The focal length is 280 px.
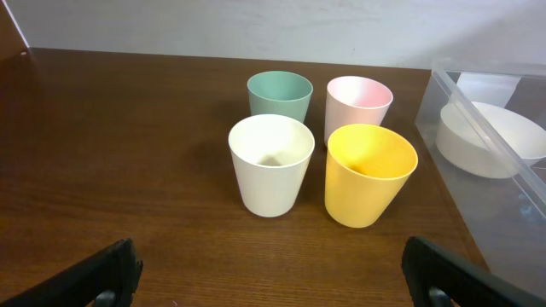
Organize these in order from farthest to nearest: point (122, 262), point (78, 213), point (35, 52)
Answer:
1. point (35, 52)
2. point (78, 213)
3. point (122, 262)

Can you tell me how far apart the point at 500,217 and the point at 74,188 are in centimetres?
43.0

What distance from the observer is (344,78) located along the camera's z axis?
1.149ft

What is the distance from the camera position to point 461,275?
0.224ft

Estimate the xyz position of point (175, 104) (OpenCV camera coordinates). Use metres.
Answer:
(-0.161, -0.081, 0.450)

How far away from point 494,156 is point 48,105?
0.594 m

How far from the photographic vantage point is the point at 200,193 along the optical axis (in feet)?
1.018

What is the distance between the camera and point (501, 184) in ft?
0.792

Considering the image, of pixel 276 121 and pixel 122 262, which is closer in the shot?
pixel 122 262

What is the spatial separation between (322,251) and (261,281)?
0.213 ft

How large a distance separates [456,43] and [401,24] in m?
0.124

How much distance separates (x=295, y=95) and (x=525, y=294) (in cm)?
32.2

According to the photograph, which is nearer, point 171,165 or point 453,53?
point 171,165

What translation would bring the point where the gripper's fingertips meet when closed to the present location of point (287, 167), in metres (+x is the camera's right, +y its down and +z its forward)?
(0.012, -0.023, 0.132)

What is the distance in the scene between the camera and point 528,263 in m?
0.213

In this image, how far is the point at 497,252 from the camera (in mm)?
246

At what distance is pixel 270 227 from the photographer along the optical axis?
0.280 m

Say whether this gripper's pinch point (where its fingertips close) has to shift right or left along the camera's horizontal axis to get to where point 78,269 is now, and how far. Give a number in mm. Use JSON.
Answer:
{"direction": "left", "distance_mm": 49}

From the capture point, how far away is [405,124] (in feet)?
1.410

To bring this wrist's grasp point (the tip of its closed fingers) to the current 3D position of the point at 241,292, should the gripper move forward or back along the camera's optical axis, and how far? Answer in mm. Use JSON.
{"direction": "forward", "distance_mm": 136}

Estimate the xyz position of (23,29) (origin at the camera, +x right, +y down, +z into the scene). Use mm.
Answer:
(-542, -270, 593)

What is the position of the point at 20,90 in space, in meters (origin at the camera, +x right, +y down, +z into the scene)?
(-0.433, -0.109, 0.467)

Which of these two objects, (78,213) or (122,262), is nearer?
(122,262)

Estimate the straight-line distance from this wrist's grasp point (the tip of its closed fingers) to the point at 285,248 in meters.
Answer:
0.177

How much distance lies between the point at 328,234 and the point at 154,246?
0.168m

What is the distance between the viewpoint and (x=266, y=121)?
282 millimetres

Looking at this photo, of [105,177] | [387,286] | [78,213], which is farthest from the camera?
[105,177]
